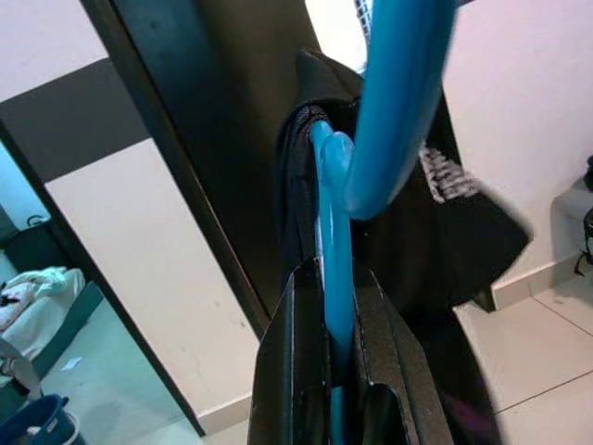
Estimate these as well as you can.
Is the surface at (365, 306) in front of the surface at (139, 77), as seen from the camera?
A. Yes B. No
A. Yes
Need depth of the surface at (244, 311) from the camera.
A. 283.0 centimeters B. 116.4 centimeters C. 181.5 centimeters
B. 116.4 centimeters
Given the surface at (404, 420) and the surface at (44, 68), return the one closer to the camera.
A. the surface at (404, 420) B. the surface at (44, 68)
A. the surface at (404, 420)
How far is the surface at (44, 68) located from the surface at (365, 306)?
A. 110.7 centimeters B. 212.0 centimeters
A. 110.7 centimeters
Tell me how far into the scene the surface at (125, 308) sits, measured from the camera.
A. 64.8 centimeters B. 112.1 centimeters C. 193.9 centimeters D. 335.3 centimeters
B. 112.1 centimeters
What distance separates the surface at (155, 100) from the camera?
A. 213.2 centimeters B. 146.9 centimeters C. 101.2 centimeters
C. 101.2 centimeters
